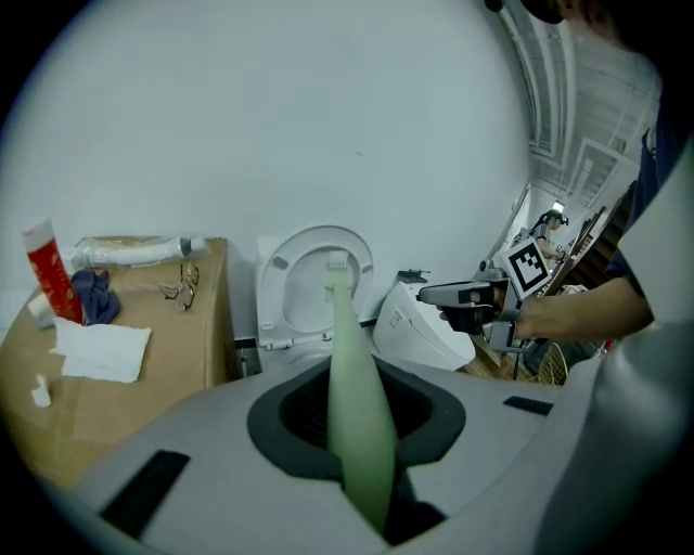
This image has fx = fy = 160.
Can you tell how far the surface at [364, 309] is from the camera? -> 44.3 inches.
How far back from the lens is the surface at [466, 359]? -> 27.9 inches.
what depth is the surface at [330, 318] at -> 21.8 inches.
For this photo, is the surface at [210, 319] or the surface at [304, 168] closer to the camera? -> The surface at [210, 319].
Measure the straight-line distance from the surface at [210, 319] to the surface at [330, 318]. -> 14.5 inches.
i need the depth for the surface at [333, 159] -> 18.8 inches.
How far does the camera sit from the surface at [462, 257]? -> 54.7 inches.
